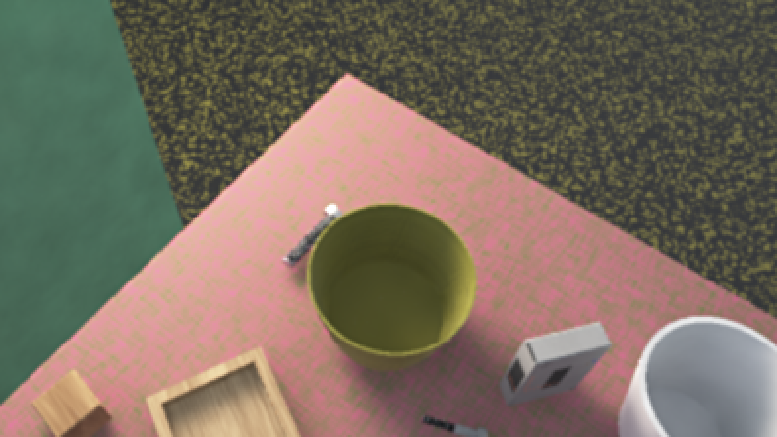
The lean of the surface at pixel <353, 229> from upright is 11°.
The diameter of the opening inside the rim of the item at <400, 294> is 9.9 cm.
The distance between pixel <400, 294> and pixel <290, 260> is 7.9 cm.
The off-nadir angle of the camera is 32°.
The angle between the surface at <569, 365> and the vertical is 1°.
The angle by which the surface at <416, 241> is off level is 78°.
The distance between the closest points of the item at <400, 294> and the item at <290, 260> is 2.9 cm.
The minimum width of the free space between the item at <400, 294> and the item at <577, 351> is 3.3 cm.
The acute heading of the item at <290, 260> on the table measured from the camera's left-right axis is 52°.
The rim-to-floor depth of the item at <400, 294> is 5.6 cm.
